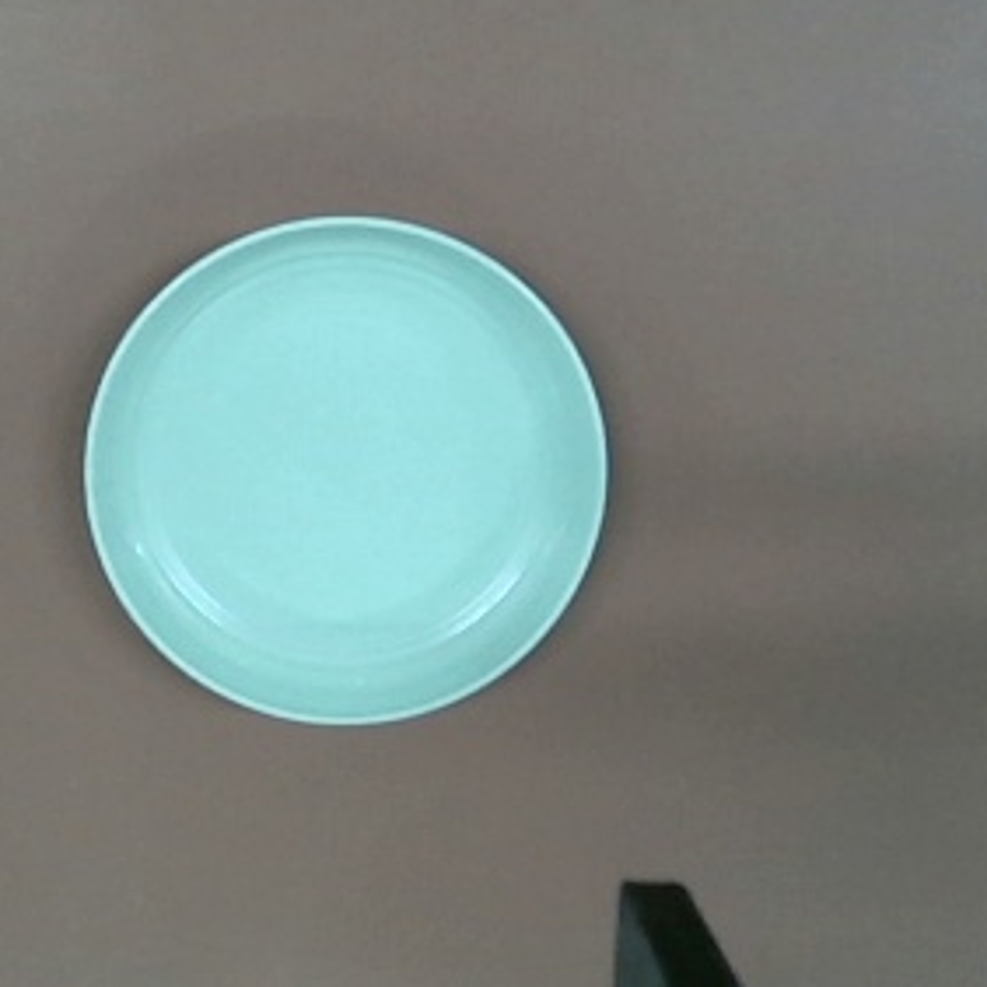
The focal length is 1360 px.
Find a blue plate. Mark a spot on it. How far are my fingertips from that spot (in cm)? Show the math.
Where the fingertips would meet: pixel (231, 911), depth: about 16.4 cm
Blue plate: pixel (348, 446), depth: about 53.4 cm
Forward = object depth - fingertip depth = 53.4 - 16.4 = 37.0 cm
Right of the fingertips: about 2.2 cm
Down from the fingertips: about -4.9 cm
Distance = sqrt(forward^2 + right^2 + down^2) = sqrt(37.0^2 + 2.2^2 + (-4.9)^2) = 37.4 cm
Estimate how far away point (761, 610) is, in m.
0.55
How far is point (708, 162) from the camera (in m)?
0.52
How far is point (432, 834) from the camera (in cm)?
56.9
